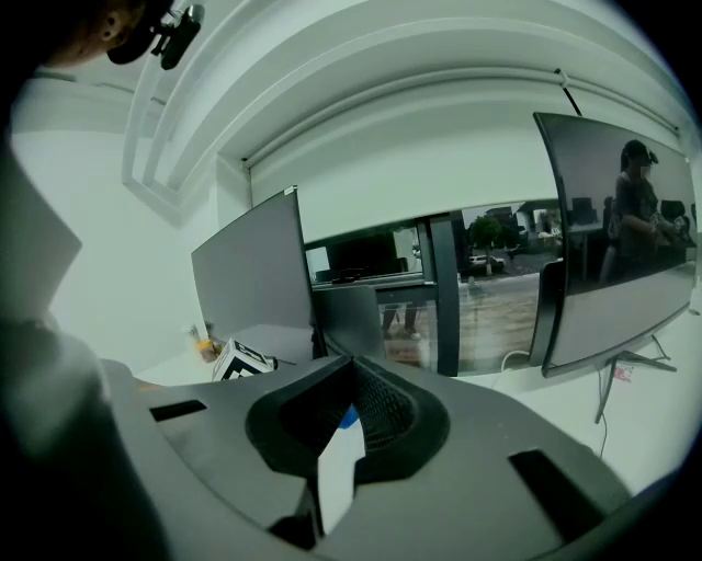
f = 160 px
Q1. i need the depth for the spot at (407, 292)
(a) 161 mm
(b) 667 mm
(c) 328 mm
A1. b

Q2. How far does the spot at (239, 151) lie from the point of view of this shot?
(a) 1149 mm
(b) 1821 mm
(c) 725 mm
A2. c

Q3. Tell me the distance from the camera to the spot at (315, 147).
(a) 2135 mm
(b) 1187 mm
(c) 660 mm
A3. c

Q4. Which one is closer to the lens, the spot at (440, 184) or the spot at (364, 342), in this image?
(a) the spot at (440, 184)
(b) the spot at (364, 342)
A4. b

